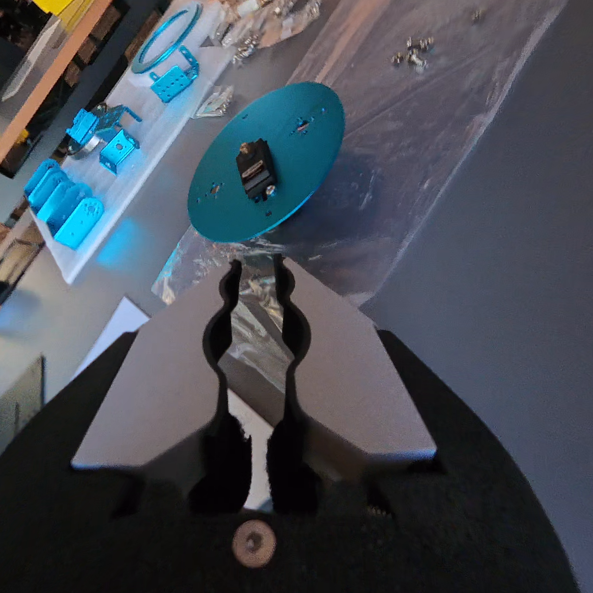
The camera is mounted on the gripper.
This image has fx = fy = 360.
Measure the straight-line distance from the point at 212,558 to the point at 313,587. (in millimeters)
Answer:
14 mm
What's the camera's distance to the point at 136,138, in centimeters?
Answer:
41.1 cm
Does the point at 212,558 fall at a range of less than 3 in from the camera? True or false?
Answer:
True
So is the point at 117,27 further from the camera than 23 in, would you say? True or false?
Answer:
True
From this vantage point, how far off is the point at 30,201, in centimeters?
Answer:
46.8 cm
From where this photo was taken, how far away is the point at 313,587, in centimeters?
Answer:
4.6 cm
